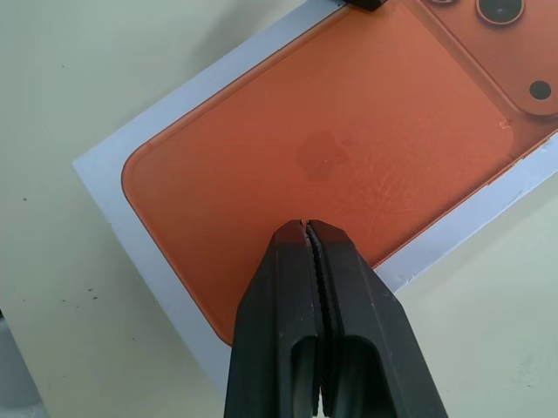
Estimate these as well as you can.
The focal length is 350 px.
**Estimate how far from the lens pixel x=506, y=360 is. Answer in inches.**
4.5 in

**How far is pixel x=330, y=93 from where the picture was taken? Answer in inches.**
4.3 in

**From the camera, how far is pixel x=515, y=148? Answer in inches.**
4.1 in

